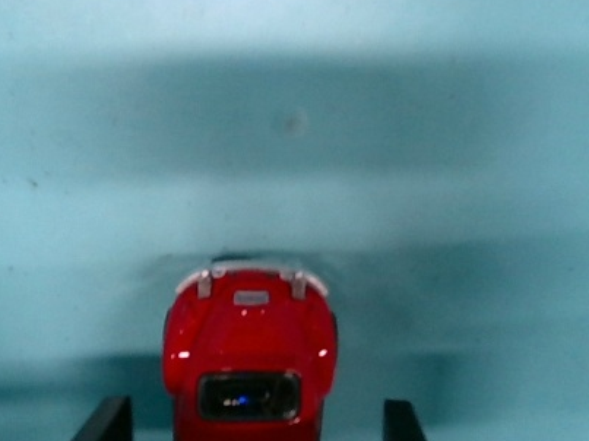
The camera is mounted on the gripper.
[request] Give the depth of the point at 389,285 relative to the camera.
A: 6.5 in B: 9.8 in C: 4.3 in
[reply] A: 6.5 in
[request] Estimate the camera's range to the red beetle toy at pixel 249,371.
A: 7.4 in B: 5.2 in
[reply] B: 5.2 in
[request] For the point at 62,94 and the point at 25,330, which is farther from the camera?
A: the point at 62,94 B: the point at 25,330
[reply] B: the point at 25,330
[request] Which is further off, the point at 424,13 or the point at 358,335?
A: the point at 358,335 B: the point at 424,13
[reply] A: the point at 358,335
[request] Which is farther out, the blue box at pixel 440,88 or the point at 417,387?
A: the blue box at pixel 440,88 B: the point at 417,387
[reply] B: the point at 417,387
[request] How far into the scene is the point at 120,288, counting from the camera?
A: 1.8 in B: 1.0 in C: 6.4 in D: 3.4 in
[reply] C: 6.4 in
[request] What's the spatial distance between the blue box at pixel 440,88 and the point at 62,94?
A: 3.8 in B: 6.3 in
[reply] A: 3.8 in
